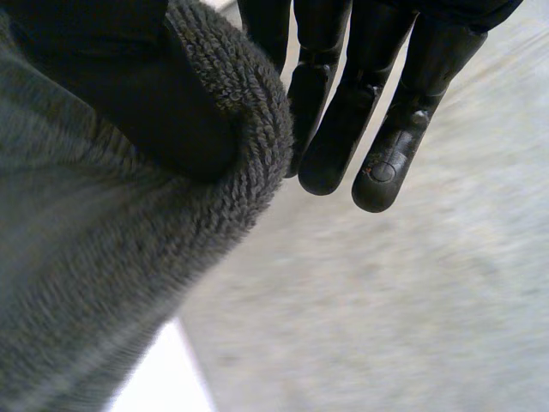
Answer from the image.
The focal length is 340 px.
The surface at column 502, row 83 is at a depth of 0.663 m.
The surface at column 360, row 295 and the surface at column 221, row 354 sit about 0.295 m from each other.
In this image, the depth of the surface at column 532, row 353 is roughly 0.534 m.
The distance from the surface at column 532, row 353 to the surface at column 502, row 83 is 0.495 m.
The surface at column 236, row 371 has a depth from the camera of 0.648 m.
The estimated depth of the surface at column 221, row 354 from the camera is 0.664 m.
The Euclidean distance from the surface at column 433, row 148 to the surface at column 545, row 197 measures 0.203 m.
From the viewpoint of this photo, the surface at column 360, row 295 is 0.627 m away.
